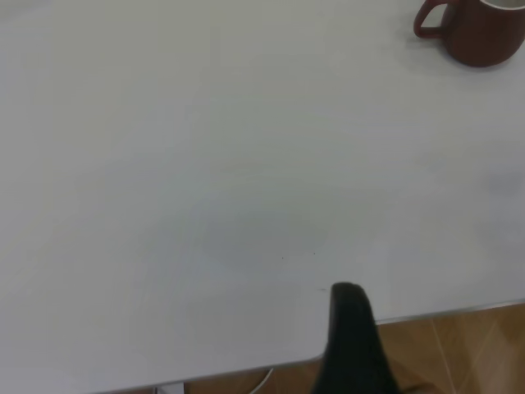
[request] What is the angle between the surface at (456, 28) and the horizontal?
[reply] 87°.
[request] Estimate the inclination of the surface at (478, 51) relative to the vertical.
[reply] 4°.
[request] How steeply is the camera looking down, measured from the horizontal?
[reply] 65°.
